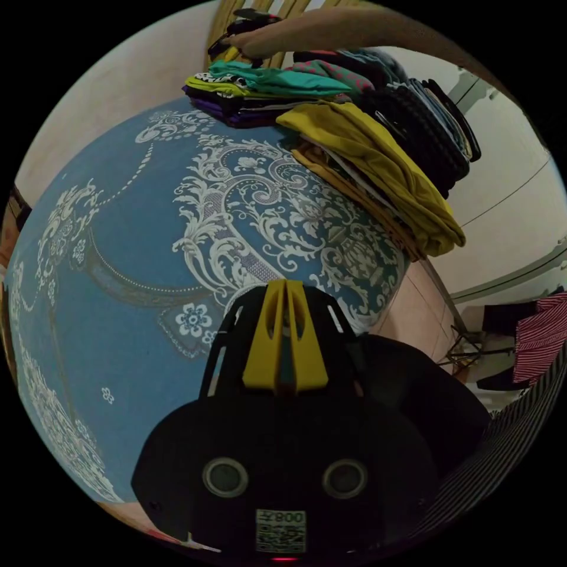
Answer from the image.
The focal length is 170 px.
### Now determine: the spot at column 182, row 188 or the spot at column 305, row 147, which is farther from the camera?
Looks like the spot at column 305, row 147.

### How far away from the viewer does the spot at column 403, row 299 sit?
Approximately 1280 millimeters.

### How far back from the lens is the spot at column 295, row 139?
Depth: 337 millimeters.

